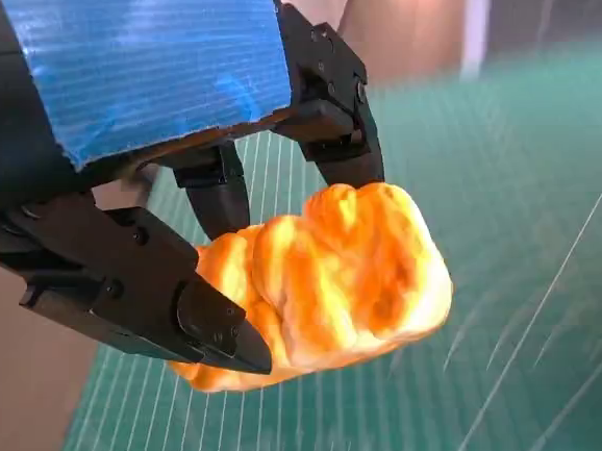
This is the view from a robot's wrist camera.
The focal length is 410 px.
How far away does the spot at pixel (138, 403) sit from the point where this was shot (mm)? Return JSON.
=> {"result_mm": 216}
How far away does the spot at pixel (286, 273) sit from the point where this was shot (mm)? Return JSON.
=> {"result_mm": 127}
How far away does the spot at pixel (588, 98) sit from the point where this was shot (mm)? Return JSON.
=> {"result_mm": 287}
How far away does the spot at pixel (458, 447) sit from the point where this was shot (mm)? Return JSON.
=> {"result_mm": 169}
